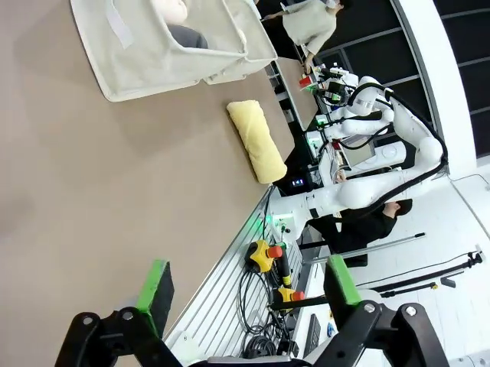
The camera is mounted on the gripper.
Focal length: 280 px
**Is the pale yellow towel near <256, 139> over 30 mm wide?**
Yes

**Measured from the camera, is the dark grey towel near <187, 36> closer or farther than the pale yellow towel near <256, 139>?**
Closer

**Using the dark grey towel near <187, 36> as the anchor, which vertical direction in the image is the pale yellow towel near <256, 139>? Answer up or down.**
Down

